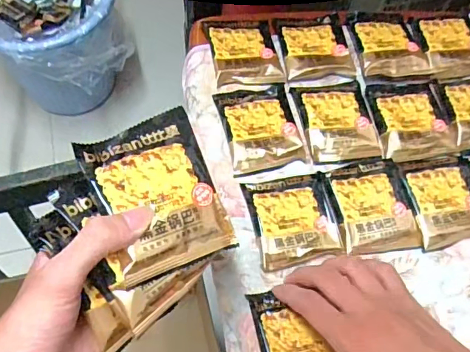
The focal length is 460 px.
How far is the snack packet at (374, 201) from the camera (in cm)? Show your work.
Opposite edges: (357, 162), (386, 252)
Real span ≈ 8.9 cm
Span in pixels = √((386 − 357)² + (252 − 162)²) = 95 px
Distance from the camera = focal length × real span / span in pixels = 460 × 8.9 / 95 = 43.1 cm
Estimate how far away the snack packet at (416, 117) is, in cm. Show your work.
Opposite edges: (367, 85), (457, 150)
Real span ≈ 11.5 cm
Span in pixels = √((457 − 367)² + (150 − 85)²) = 111 px
Distance from the camera = focal length × real span / span in pixels = 460 × 11.5 / 111 = 47.7 cm
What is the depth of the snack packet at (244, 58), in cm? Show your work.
Opposite edges: (205, 22), (285, 81)
Real span ≈ 10.7 cm
Span in pixels = √((285 − 205)² + (81 − 22)²) = 99 px
Distance from the camera = focal length × real span / span in pixels = 460 × 10.7 / 99 = 49.7 cm
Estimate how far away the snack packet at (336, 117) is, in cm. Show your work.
Opposite edges: (290, 87), (380, 155)
Real span ≈ 11.5 cm
Span in pixels = √((380 − 290)² + (155 − 87)²) = 113 px
Distance from the camera = focal length × real span / span in pixels = 460 × 11.5 / 113 = 46.8 cm
